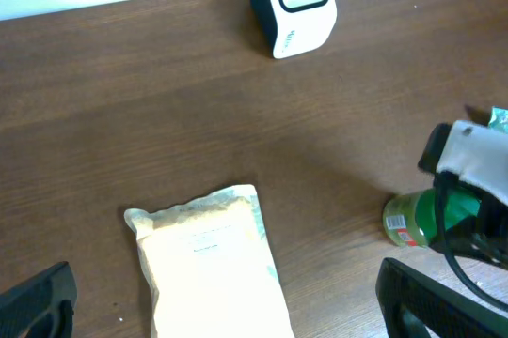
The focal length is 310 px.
> Report fingertip-to-packet seen at (205, 253) range.
23.7 cm.
> fingertips to the white printed label seen at (395, 221) under 20 cm?
No.
